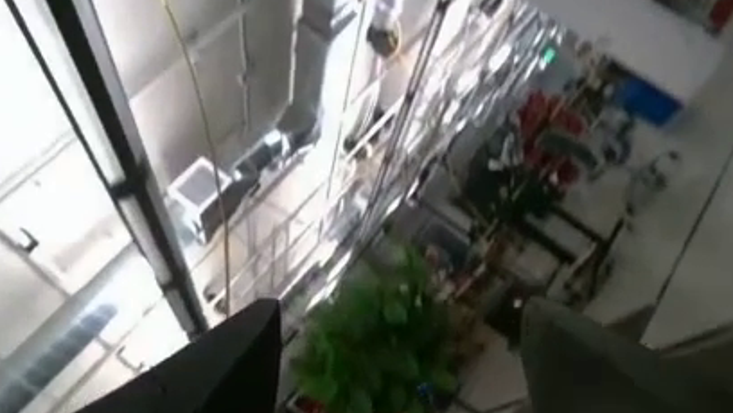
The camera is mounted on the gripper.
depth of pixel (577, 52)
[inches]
219.8 in
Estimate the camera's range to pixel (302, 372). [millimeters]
703 mm
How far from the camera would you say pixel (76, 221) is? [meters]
3.489 m
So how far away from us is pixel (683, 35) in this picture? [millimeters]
5198 mm
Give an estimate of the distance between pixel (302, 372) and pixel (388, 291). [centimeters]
14.4 cm
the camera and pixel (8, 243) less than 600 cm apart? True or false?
true
